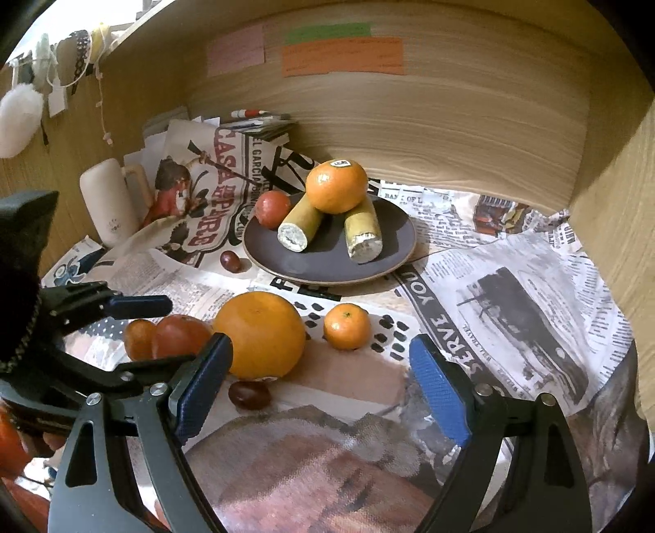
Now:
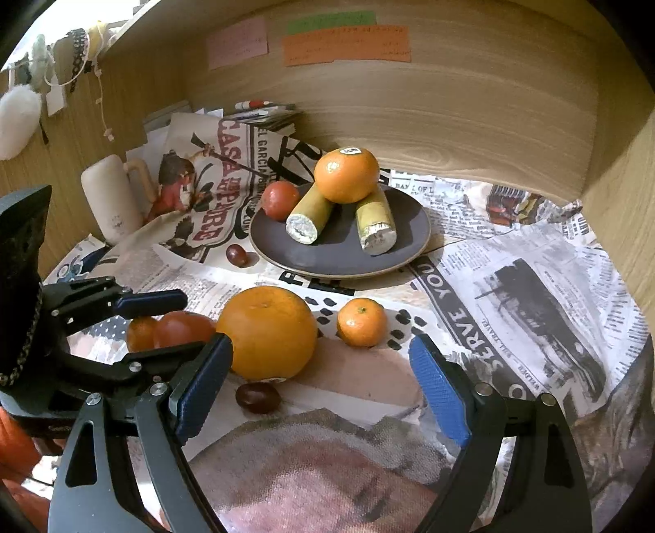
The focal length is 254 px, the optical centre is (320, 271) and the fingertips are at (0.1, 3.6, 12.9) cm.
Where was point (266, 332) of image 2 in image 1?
[260, 334]
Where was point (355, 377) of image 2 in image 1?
[340, 377]
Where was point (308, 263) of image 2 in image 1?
[297, 270]
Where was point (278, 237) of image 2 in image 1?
[270, 244]
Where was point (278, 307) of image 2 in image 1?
[271, 311]
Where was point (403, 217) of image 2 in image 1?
[390, 227]
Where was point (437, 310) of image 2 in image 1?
[419, 316]
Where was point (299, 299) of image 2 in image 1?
[289, 304]
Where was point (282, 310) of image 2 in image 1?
[274, 314]
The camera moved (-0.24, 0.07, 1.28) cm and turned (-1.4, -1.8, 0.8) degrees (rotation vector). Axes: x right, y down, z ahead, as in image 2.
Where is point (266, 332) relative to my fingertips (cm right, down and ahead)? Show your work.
Match in image 1: (260, 334)
Lens distortion: small
Without the rotation = (260, 334) rotated by (1.4, 1.8, -0.8) degrees = (270, 328)
Disparity in x = 270 − 266 = 4 px, too small to triangulate
Estimated depth ≈ 13.0 cm
Right of the camera ≈ -2.9 cm
Down from the camera ≈ 3.2 cm
Offset = (right, down, depth) − fingertips = (-2.9, 3.2, 13.0) − (0.1, 3.6, 12.9) = (-3.0, -0.4, 0.1) cm
Would closing now pinch that exact spot? maybe
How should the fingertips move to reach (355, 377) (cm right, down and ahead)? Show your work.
Match in image 1: (340, 377)
Lens distortion: small
Without the rotation = (340, 377) rotated by (1.4, 1.8, -0.8) degrees = (349, 370)
Disparity in y = 370 − 377 = -7 px, too small to triangulate
Estimated depth ≈ 14.9 cm
Right of the camera ≈ 2.2 cm
Down from the camera ≈ 6.7 cm
Offset = (right, down, depth) − fingertips = (2.2, 6.7, 14.9) − (0.1, 3.6, 12.9) = (2.1, 3.1, 2.0) cm
Would closing now pinch that exact spot? no
